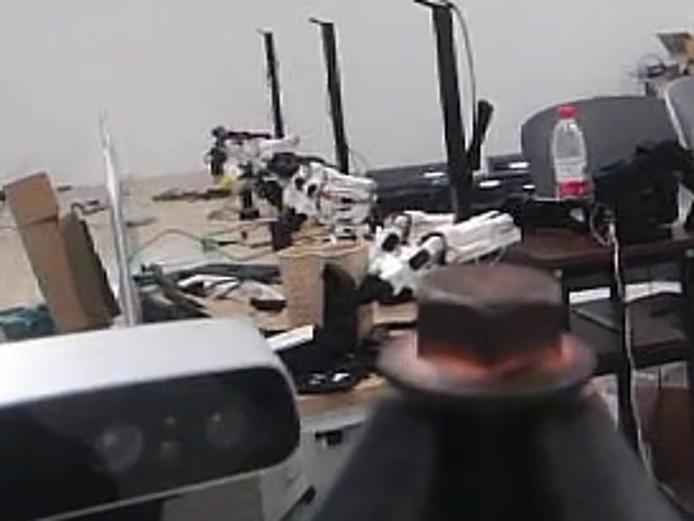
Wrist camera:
1. Is the surface at (x=3, y=321) more distant from the camera than 4 m?
No
2. how far apart the surface at (x=639, y=440) and the surface at (x=29, y=453)
(Unit: m)
2.39
3. For this image, is the camera closer to the surface at (x=29, y=453) or not, when compared with the surface at (x=130, y=21)?
Yes
4. The surface at (x=692, y=47) is less than 3 m from camera, true?
No
5. In this picture, how far from the camera is the surface at (x=639, y=440) in m?
2.49
